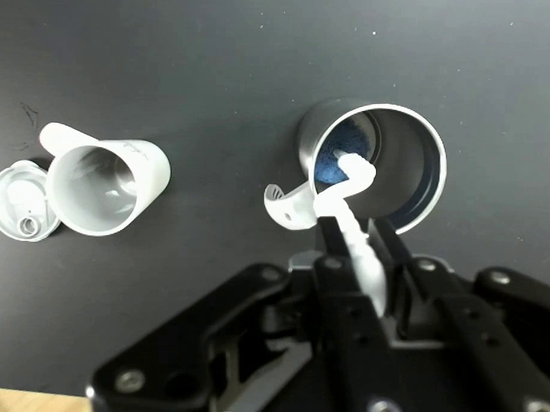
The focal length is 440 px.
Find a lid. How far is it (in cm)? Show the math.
Location: (23, 217)
Endpoints: (10, 167), (30, 241)
Apparent size = √((30 - 10)² + (241 - 167)²) = 77 px
True size ≈ 8.9 cm
Depth = focal length · true size / apparent size = 440 · 8.9 / 77 = 50.9 cm
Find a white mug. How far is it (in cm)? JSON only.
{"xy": [109, 173], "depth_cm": 49.8}
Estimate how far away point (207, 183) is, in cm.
51.7
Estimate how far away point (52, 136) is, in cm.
41.3
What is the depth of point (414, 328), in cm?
12.0
